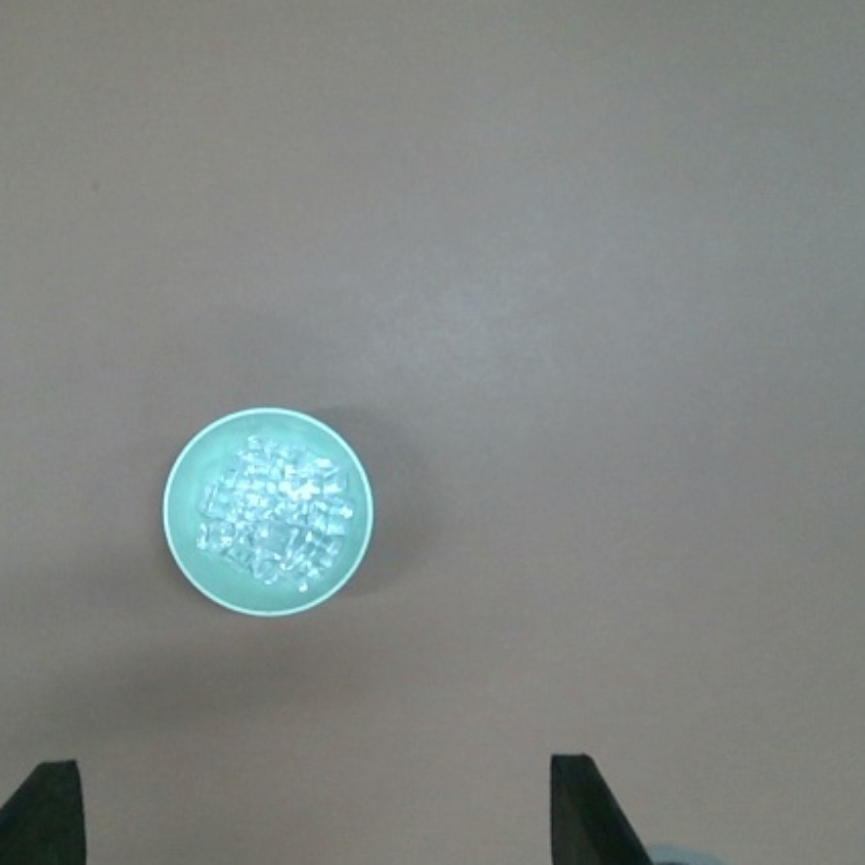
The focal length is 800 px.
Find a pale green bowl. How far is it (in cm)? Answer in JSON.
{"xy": [222, 439], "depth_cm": 52.3}
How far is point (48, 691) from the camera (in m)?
0.569
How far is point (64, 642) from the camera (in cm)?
56.7
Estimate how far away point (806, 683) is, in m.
0.579
